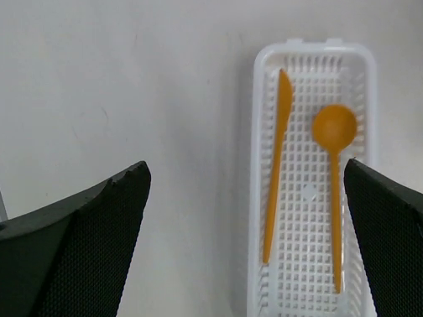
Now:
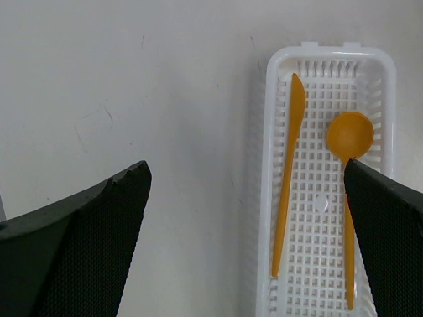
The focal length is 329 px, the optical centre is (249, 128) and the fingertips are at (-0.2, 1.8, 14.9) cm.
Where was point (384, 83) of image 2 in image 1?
[366, 77]
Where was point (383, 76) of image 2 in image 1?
[364, 70]
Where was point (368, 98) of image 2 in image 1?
[352, 91]
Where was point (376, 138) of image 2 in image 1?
[359, 129]
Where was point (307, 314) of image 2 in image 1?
[297, 298]
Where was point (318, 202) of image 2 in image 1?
[306, 192]
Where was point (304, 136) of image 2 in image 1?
[291, 129]
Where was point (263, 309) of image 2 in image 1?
[254, 295]
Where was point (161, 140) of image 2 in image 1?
[155, 137]
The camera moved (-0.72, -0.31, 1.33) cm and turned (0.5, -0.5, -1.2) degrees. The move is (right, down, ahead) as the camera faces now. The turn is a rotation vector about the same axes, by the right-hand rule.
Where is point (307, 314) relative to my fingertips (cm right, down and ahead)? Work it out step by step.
Same point in image 1: (297, 298)
Lens distortion: small
With the camera's turn undone = (297, 298) rotated by (-0.5, 0.5, 1.2) degrees = (297, 303)
Shift in y = 303 - 314 = -11 px
Pixels from centre = 303 - 128 = 175 px
Depth = (focal length * move down - pixels from centre * move ahead) / shift = (329 * (-0.31) - 175 * 1.33) / (-11) = (-101.99 - 232.75) / (-11) = -334.74 / (-11) = 30.4 cm
Right of the camera ≈ 5.4 cm
Down from the camera ≈ 17.3 cm
From the fingertips = (right, down, depth) - fingertips = (5.4, 17.3, 30.4) - (-0.2, 1.8, 14.9) = (5.6, 15.5, 15.5) cm
If I closed now, would that point be between the fingertips? no
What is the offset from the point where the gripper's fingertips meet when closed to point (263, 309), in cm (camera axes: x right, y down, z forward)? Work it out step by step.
Same point in image 1: (254, 295)
Lens distortion: small, but the shift is too small to rely on once the turn is undone
Depth ≈ 26.7 cm
Right of the camera ≈ 1.1 cm
Down from the camera ≈ 14.9 cm
From the fingertips = (right, down, depth) - fingertips = (1.1, 14.9, 26.7) - (-0.2, 1.8, 14.9) = (1.3, 13.1, 11.8) cm
If I closed now, would that point be between the fingertips? no
